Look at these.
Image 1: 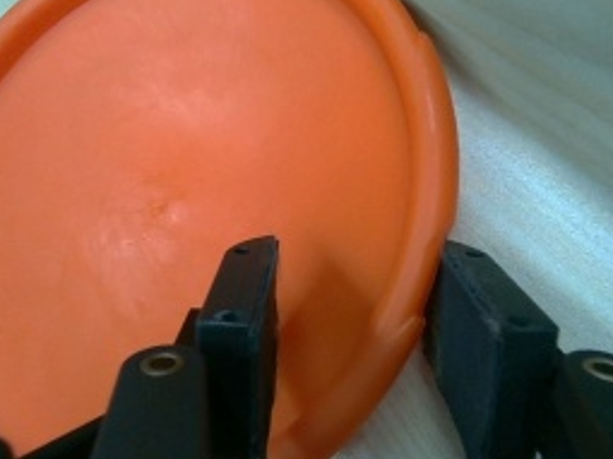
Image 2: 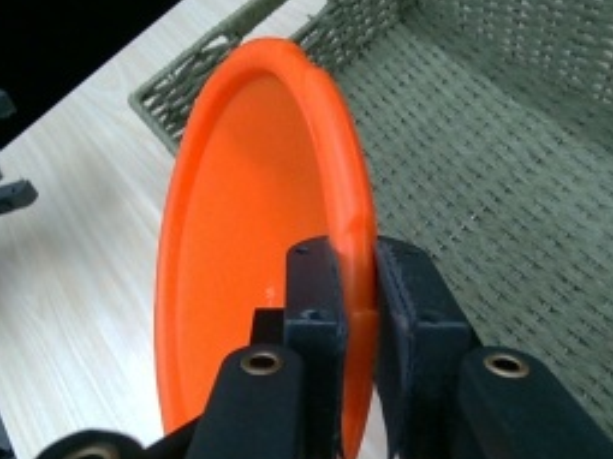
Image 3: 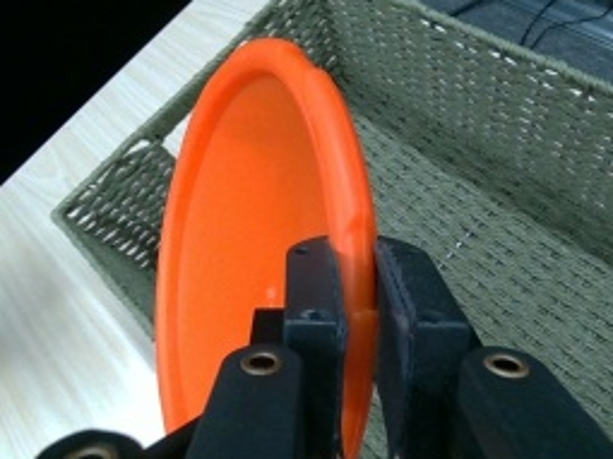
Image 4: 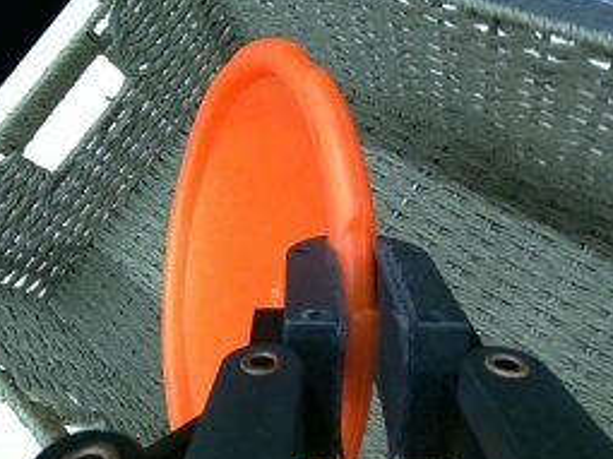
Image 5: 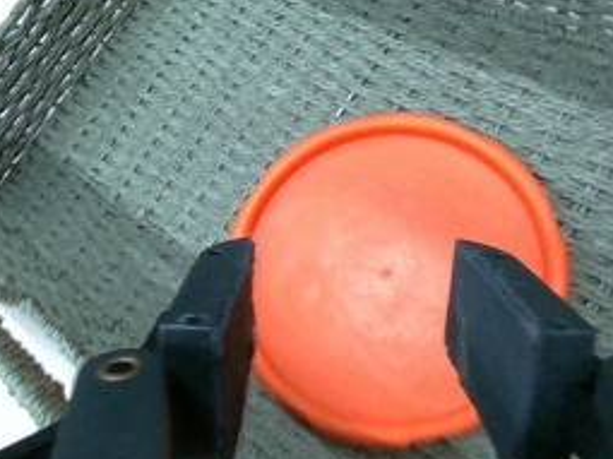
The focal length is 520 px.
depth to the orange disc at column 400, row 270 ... 231 mm.
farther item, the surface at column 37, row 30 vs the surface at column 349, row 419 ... The surface at column 37, row 30.
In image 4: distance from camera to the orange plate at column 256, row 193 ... 206 mm.
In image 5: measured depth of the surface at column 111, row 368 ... 68 mm.
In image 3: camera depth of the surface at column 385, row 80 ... 430 mm.
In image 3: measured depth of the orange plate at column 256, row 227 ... 209 mm.
